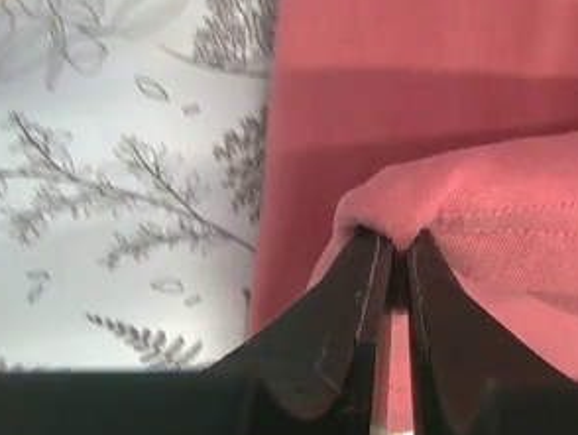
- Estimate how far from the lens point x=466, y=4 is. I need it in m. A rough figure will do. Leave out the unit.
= 0.20
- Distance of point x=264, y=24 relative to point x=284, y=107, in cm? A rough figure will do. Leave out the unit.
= 2
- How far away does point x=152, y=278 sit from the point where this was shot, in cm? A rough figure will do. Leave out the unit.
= 22
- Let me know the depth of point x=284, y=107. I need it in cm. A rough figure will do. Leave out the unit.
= 20
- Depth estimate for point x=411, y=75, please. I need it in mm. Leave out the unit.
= 203
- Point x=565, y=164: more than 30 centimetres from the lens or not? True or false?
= False.
